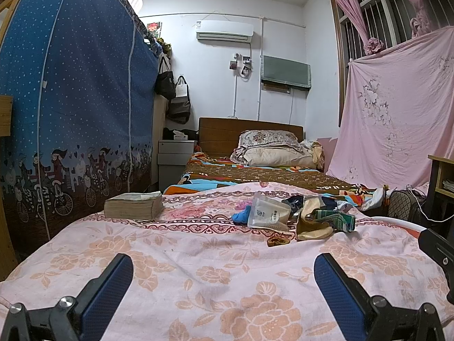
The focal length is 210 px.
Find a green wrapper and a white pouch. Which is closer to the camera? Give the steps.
Green wrapper: at (337, 218), depth ≈ 27.2 cm
White pouch: at (270, 213), depth ≈ 32.2 cm
Compare the depths: 27.2 < 32.2
Closer: green wrapper
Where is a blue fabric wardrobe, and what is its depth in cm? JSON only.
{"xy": [70, 115], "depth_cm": 65.6}
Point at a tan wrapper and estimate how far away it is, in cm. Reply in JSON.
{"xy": [311, 225], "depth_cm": 27.7}
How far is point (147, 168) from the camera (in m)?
1.778
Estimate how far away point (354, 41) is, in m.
1.409
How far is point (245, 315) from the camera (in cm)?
14.3
